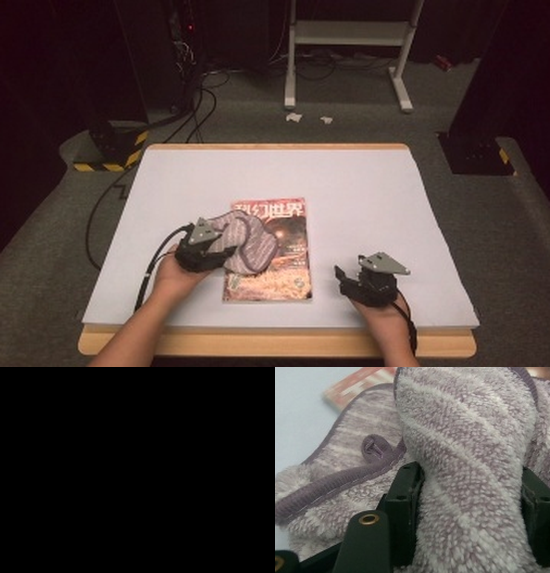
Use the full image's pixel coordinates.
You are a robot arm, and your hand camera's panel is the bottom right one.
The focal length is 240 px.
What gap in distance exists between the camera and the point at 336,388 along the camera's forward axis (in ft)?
0.610

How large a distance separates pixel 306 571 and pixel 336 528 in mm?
30

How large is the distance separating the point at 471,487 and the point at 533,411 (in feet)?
0.158

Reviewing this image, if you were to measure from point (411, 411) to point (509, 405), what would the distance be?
0.039 m

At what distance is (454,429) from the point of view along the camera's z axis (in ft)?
0.277

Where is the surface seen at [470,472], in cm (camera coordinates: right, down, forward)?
(1.9, 0.1, 7.7)

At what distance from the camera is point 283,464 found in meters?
0.159

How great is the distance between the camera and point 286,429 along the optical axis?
177 millimetres

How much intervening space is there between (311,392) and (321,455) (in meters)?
0.081

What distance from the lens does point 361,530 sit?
6.5 centimetres

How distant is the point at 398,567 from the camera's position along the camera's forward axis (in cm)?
7.5

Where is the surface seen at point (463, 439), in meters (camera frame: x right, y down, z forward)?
(0.018, -0.011, 0.082)

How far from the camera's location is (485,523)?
0.219 feet

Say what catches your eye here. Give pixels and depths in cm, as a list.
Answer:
- towel (470, 461): 7.8 cm

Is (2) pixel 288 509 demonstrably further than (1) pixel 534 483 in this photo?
Yes

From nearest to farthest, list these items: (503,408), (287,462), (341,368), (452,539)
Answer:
(452,539) → (503,408) → (287,462) → (341,368)

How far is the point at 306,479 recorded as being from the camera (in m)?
0.123

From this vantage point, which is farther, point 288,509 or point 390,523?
point 288,509
